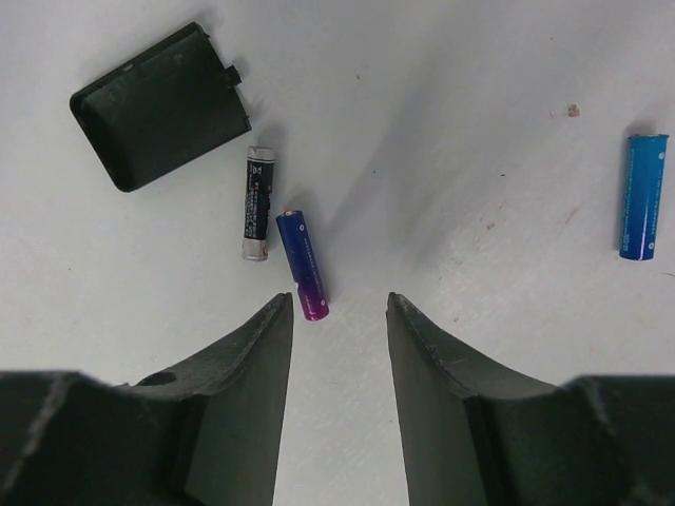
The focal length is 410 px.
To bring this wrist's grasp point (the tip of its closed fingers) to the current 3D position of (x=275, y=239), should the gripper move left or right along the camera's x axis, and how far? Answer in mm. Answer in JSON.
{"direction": "left", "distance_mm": 25}

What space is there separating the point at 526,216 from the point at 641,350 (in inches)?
3.01

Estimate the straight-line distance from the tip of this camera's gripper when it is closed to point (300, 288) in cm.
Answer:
2.2

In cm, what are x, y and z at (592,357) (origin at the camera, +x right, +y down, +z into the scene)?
(10.4, 4.2, 16.9)

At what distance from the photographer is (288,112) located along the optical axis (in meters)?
0.148

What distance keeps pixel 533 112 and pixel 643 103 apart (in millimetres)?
36

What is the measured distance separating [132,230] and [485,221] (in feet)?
0.461

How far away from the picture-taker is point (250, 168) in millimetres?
148

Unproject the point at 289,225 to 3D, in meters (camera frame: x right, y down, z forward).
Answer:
(-0.020, -0.011, 0.155)

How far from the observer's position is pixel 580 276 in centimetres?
15.9

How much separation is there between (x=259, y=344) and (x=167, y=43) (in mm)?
110

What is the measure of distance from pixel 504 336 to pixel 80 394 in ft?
0.533

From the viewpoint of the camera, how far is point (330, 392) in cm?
18.6

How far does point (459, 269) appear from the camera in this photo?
0.532 ft

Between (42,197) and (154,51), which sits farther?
(42,197)

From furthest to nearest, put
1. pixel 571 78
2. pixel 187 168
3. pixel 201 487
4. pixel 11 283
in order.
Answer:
pixel 11 283
pixel 187 168
pixel 571 78
pixel 201 487

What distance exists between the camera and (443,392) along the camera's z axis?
67mm

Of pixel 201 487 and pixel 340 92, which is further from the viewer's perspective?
pixel 340 92

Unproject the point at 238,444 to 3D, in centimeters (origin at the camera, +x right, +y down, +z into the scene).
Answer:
(-1.9, 3.4, 7.4)

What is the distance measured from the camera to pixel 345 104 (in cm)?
14.6

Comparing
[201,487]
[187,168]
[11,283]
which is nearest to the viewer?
[201,487]

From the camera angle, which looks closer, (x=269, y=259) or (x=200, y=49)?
(x=200, y=49)

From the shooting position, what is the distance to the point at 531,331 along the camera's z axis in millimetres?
168

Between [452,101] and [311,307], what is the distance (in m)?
0.092

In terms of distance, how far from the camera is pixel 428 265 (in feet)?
0.533

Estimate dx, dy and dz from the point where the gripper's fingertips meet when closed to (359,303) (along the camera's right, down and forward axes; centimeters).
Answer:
(0.8, 0.3, 2.1)

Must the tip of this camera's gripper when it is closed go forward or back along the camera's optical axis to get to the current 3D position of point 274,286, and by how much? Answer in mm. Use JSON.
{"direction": "forward", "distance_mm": 22}
